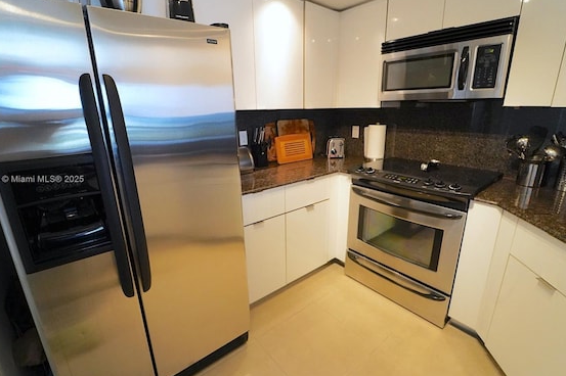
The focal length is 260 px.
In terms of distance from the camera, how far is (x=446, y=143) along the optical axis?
207cm

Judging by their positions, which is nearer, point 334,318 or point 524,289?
point 524,289

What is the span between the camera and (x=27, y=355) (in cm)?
113

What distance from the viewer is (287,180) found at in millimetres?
1814

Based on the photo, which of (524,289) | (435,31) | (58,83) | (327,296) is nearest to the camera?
(58,83)

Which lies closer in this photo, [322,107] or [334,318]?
[334,318]

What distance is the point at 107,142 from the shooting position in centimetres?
95

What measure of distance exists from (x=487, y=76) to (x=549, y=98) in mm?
304

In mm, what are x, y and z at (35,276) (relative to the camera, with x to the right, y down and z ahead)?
(-867, 309, 926)

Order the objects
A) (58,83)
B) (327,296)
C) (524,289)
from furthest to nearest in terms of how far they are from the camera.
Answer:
(327,296)
(524,289)
(58,83)

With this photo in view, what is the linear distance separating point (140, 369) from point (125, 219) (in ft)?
2.51

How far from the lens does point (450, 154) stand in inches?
81.2

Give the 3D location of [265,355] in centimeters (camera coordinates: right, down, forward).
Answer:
(-11, 100, 161)

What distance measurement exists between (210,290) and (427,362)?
4.27 ft

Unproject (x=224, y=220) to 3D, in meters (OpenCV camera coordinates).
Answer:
(-0.30, 0.16, 1.34)

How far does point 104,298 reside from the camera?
3.56 feet

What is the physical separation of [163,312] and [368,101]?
1.98m

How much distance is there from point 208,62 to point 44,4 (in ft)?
1.74

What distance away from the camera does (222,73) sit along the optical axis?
1.17m

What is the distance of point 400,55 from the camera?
182 centimetres

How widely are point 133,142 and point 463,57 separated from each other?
1828 millimetres

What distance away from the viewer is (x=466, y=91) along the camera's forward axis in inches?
62.2

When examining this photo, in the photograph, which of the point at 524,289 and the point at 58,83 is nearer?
the point at 58,83
